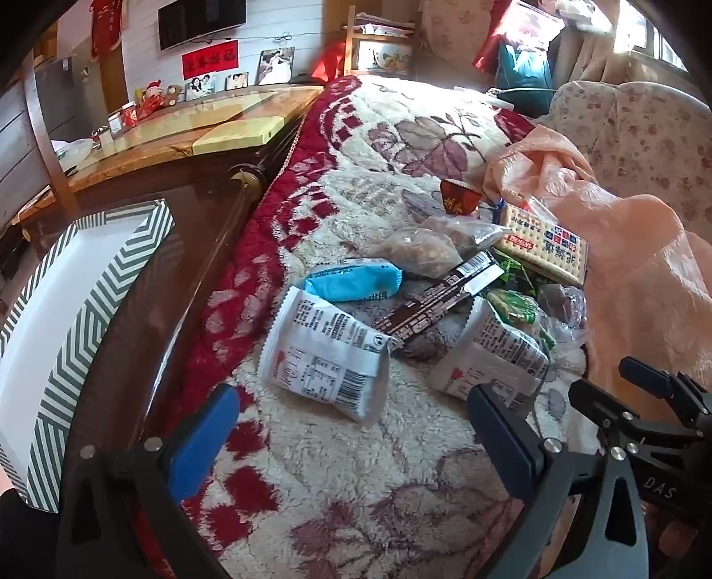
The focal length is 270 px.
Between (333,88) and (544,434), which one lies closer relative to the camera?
(544,434)

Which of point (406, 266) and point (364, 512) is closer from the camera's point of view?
point (364, 512)

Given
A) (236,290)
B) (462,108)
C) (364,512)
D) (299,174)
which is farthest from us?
(462,108)

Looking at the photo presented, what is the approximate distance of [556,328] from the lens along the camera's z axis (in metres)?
0.19

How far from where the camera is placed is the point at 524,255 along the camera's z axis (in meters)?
0.22

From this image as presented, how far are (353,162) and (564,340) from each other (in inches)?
15.08

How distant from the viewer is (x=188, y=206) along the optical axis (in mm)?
281

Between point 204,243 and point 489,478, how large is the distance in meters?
0.31

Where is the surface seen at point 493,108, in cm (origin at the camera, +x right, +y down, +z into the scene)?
(32.9, -46.3, 44.7)

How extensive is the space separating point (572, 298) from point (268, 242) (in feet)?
0.96

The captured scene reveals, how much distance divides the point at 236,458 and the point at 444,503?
126 mm

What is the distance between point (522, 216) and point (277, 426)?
28.9 cm

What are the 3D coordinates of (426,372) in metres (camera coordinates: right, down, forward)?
(0.049, 0.043, 0.174)

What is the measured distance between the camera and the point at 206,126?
1.649ft

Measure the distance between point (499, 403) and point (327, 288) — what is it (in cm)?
12.9

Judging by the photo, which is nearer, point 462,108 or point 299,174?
point 299,174

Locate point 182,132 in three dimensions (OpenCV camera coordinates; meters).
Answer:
(-0.437, -0.449, 0.495)

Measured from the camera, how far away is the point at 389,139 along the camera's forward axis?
0.39m

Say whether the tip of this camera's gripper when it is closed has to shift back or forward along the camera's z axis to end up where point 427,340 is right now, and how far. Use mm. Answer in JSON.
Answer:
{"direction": "forward", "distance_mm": 46}

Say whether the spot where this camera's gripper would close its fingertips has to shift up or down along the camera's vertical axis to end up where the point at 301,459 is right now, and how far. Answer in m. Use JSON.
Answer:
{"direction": "down", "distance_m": 0.052}

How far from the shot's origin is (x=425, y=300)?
17.8cm

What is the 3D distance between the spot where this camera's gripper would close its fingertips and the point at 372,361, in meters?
0.02

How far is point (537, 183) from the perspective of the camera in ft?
1.06

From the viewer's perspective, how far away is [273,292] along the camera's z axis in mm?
206

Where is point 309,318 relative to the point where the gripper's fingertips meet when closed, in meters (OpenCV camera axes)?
(-0.025, -0.028, 0.028)

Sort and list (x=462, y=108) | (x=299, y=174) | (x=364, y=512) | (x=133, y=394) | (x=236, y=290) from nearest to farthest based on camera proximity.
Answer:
1. (x=364, y=512)
2. (x=133, y=394)
3. (x=236, y=290)
4. (x=299, y=174)
5. (x=462, y=108)

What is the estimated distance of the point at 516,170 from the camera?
0.34m
